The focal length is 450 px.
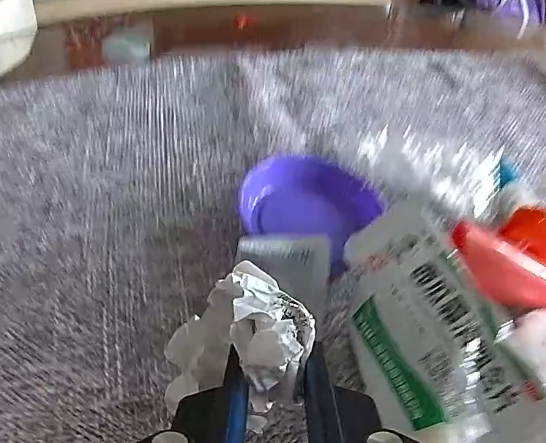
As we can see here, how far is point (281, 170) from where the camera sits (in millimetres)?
242

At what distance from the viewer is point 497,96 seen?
1.135ft

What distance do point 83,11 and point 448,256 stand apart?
57.75 inches

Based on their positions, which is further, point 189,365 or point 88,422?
point 88,422

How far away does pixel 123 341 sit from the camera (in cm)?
18.6

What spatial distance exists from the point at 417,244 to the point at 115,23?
1.354 meters

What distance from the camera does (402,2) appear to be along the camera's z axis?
145.5 centimetres

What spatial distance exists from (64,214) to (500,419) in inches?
9.24

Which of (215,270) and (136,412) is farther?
(215,270)

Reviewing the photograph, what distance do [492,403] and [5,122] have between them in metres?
0.342

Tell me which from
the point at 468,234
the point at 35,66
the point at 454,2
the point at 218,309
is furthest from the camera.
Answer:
the point at 454,2

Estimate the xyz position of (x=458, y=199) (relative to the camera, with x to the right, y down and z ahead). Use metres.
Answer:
(0.106, -0.013, 0.244)

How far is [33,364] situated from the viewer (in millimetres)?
174

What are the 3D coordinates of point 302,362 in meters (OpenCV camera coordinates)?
(0.007, 0.034, 0.106)

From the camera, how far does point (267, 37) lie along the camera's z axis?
4.025 ft

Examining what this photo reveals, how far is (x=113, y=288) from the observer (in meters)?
0.203

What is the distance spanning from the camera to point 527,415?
5.61 inches

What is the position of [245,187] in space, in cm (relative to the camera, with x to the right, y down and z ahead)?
(-1.4, -1.7, 22.2)

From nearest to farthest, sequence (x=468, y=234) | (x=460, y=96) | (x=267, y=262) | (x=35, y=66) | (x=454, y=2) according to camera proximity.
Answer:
(x=267, y=262)
(x=468, y=234)
(x=460, y=96)
(x=35, y=66)
(x=454, y=2)

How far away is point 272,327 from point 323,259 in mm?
49

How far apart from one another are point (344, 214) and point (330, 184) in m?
0.019

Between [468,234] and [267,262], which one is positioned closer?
[267,262]

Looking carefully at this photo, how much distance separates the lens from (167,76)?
0.326 meters
